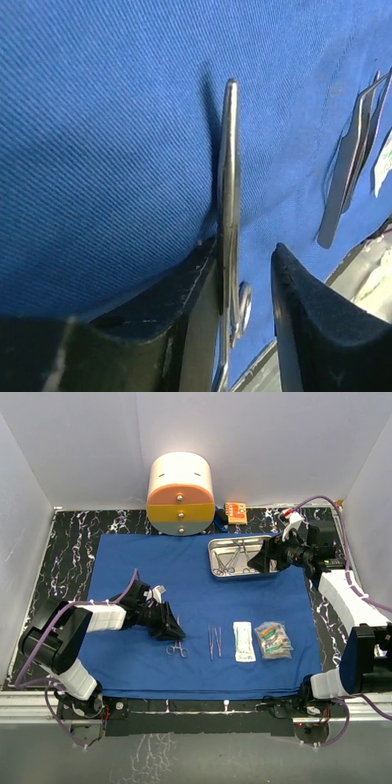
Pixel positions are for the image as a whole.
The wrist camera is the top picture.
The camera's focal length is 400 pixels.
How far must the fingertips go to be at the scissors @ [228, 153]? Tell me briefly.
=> Distance from the claw tips to the scissors @ [228, 153] is estimated at 5.6 cm.
